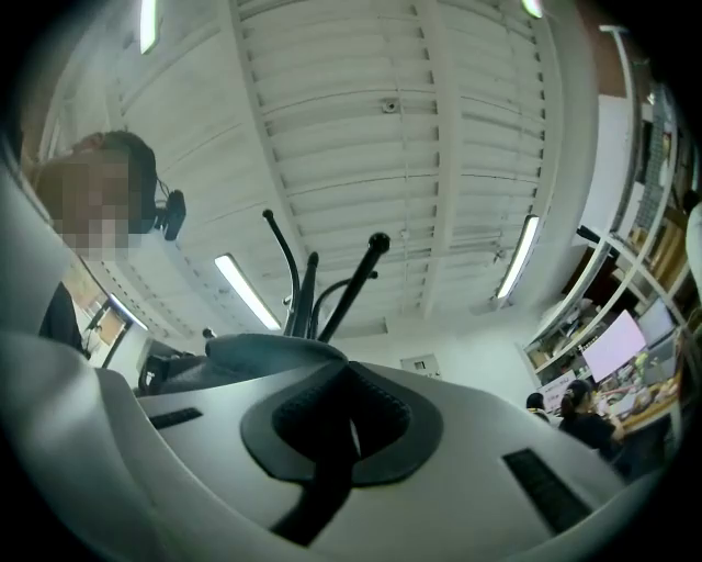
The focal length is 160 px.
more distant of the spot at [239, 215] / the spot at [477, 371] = the spot at [477, 371]
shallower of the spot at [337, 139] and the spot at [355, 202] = the spot at [337, 139]
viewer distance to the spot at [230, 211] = 4.5 feet
